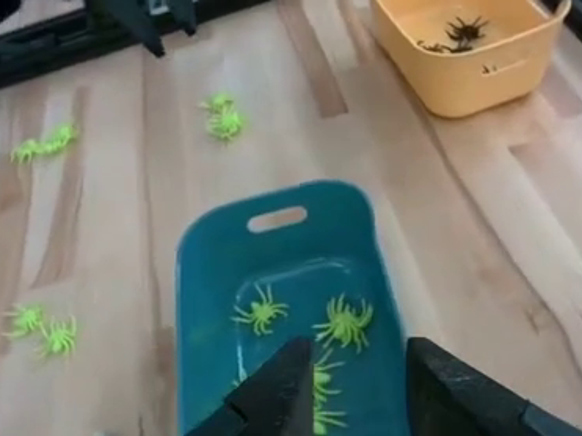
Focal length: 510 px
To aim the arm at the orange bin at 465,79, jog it eight centimetres to the right and six centimetres up.
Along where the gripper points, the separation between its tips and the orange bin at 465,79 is twenty-six centimetres.
